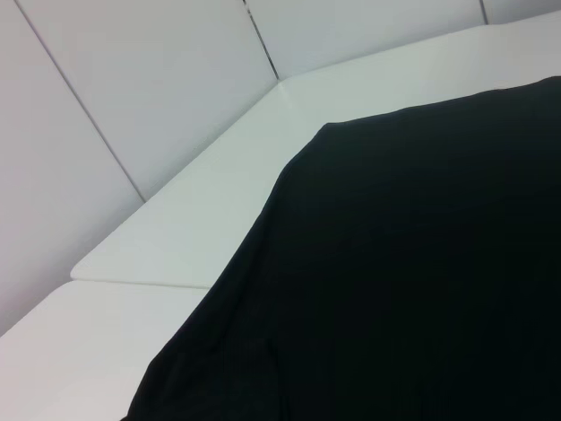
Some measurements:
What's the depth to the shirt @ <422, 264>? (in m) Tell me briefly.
Around 0.415 metres.
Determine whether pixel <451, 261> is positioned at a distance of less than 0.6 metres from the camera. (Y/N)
Y
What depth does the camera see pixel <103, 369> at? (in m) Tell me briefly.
0.492 metres, roughly.
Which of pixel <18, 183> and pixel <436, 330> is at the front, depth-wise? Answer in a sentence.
That's pixel <436, 330>.
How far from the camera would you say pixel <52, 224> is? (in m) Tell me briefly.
Maybe 0.750 metres.
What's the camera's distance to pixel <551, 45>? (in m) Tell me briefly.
0.665 metres or so.
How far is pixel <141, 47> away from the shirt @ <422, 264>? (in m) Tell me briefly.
~0.609 metres
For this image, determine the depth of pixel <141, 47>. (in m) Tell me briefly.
Looks like 0.841 metres.
